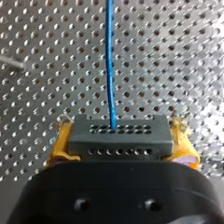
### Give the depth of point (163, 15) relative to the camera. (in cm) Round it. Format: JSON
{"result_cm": 37}

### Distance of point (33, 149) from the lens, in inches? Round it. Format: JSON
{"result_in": 15}

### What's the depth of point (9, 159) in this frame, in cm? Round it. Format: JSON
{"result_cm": 38}

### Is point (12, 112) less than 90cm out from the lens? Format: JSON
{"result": true}

